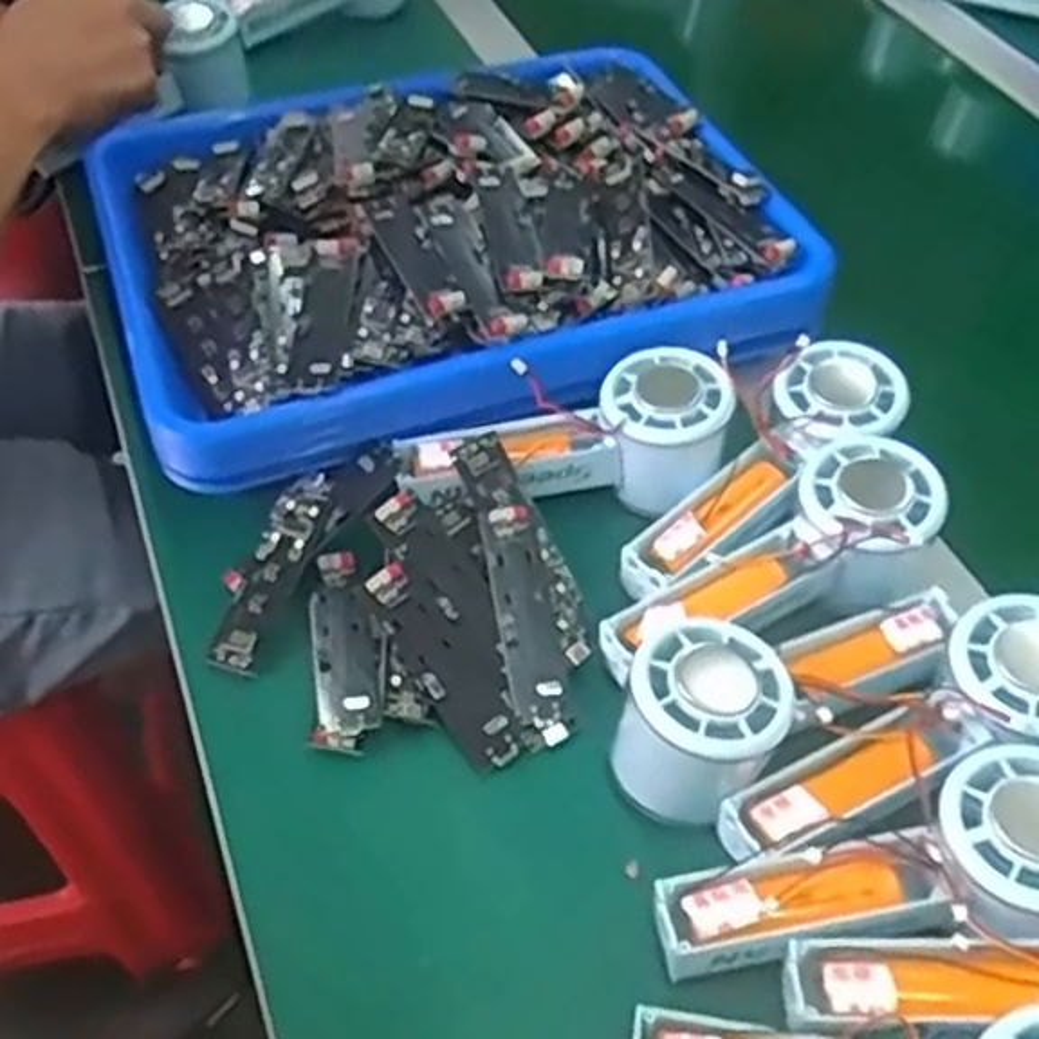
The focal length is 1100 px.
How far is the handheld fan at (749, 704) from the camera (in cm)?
42.3
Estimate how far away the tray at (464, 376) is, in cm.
56.8
